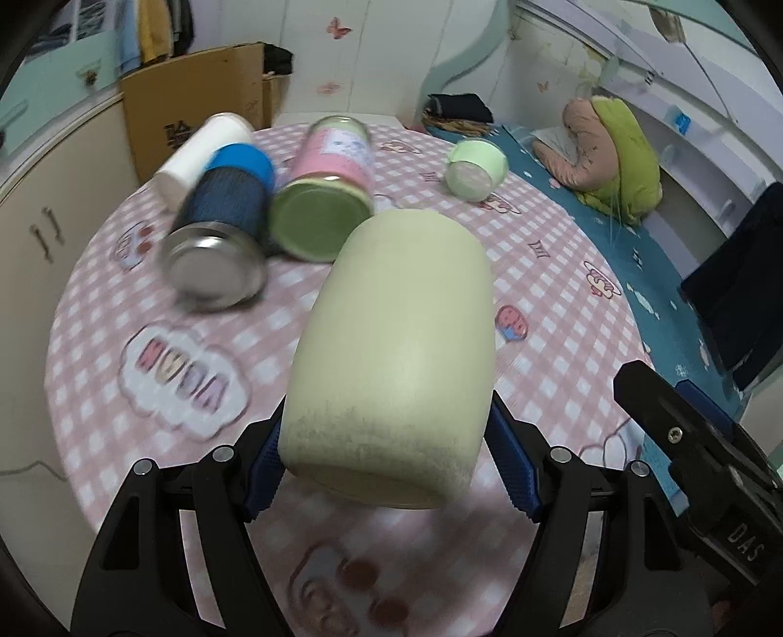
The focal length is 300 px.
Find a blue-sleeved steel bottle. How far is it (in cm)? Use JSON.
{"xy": [220, 230], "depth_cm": 12.1}
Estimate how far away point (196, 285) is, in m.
0.14
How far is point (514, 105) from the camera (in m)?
1.38
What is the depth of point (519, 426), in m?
0.09
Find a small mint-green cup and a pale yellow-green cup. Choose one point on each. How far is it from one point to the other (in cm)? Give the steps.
Small mint-green cup: pixel (477, 166), depth ≈ 25.2 cm
Pale yellow-green cup: pixel (396, 353), depth ≈ 8.3 cm
Offset across the image ≈ 17.0 cm
Depth offset = 25.2 - 8.3 = 16.9 cm
Straight-line distance = √(offset across the image² + depth offset²) = √(17.0² + 16.9²) = 24.0 cm
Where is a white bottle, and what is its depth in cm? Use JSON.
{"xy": [200, 152], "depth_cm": 18.7}
